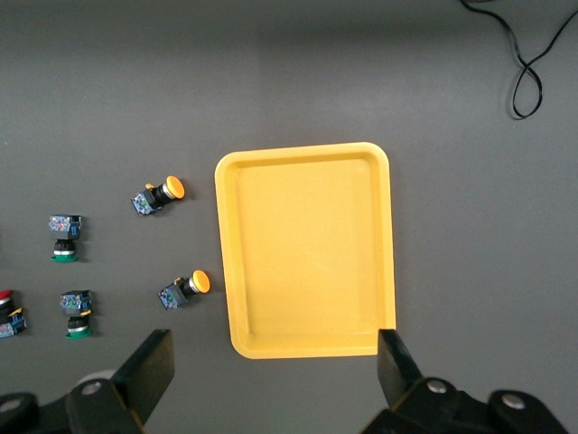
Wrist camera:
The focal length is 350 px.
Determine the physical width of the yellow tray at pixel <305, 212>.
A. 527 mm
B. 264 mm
B. 264 mm
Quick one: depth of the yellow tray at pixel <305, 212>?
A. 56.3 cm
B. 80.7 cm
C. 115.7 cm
A. 56.3 cm
